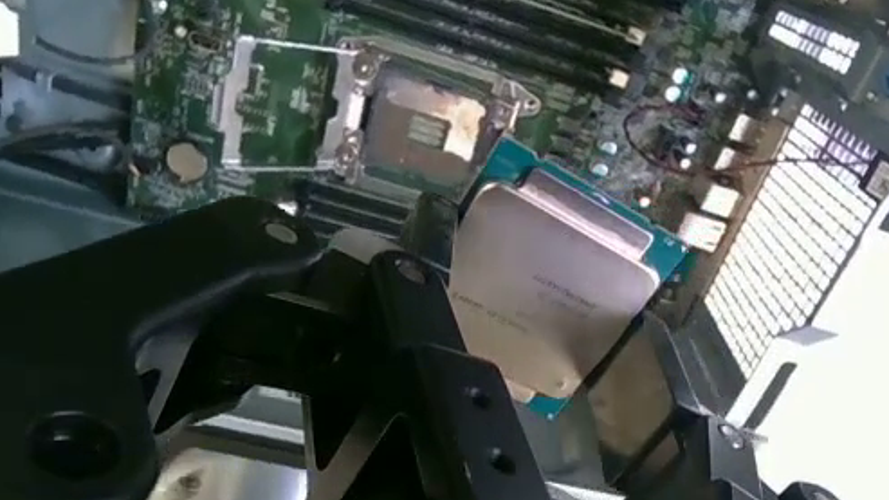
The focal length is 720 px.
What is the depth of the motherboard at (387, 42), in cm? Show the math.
True size ≈ 29.1 cm
Edges: (148, 38), (747, 50)
Size in the image = √((747 - 148)² + (50 - 38)²) = 599 px
Depth = focal length · true size / size in the image = 720 · 29.1 / 599 = 35.0 cm
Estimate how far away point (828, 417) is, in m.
0.503
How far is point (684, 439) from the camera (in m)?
0.122
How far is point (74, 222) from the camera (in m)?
0.364
